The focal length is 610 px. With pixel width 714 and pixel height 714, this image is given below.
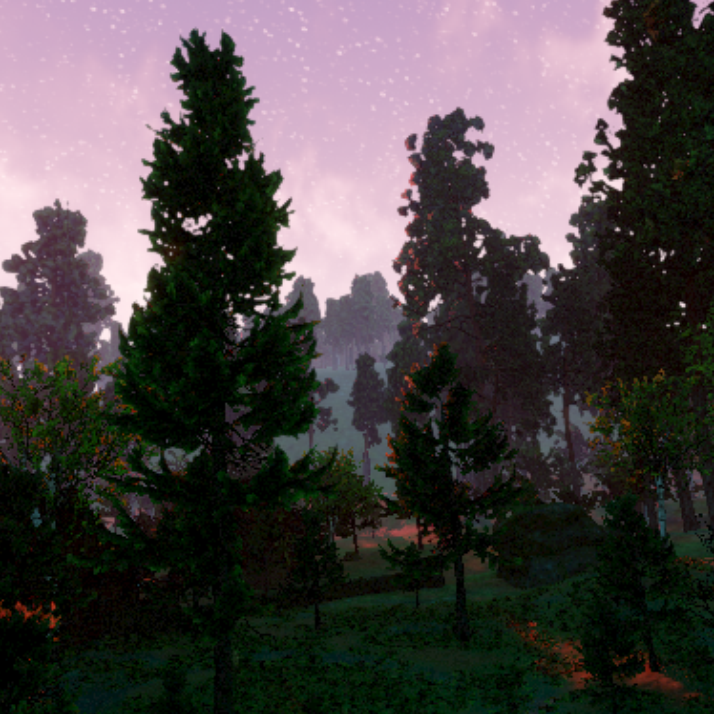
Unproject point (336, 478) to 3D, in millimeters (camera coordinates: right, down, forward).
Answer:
(-1635, 9867, 48600)

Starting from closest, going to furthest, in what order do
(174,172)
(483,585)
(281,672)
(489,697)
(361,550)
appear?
1. (174,172)
2. (489,697)
3. (281,672)
4. (483,585)
5. (361,550)

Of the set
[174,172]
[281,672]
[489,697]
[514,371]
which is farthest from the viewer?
[514,371]

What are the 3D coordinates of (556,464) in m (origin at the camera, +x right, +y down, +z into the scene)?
(23.86, 13.11, 72.48)

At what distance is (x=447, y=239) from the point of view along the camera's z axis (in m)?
72.3

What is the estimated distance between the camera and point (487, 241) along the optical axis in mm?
75913

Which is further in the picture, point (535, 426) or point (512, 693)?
point (535, 426)

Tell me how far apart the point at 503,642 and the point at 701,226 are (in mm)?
35831

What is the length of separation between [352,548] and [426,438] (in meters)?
42.4

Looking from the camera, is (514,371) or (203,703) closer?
(203,703)

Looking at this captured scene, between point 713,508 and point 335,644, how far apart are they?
31.0 meters

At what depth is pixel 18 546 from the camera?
21.0 m

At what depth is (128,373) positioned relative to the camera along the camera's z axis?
18.7 metres

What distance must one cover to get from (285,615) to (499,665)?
13.6 m

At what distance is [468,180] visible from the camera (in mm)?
80944

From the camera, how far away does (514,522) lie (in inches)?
1546

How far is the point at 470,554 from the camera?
52.8m

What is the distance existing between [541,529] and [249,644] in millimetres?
19361

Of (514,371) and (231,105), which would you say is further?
(514,371)

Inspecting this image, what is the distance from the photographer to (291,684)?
2423cm

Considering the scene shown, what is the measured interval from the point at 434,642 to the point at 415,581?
328 inches

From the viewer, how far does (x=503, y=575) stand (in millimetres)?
40663

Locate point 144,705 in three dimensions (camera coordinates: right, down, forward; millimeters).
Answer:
(-7971, 13072, 22132)
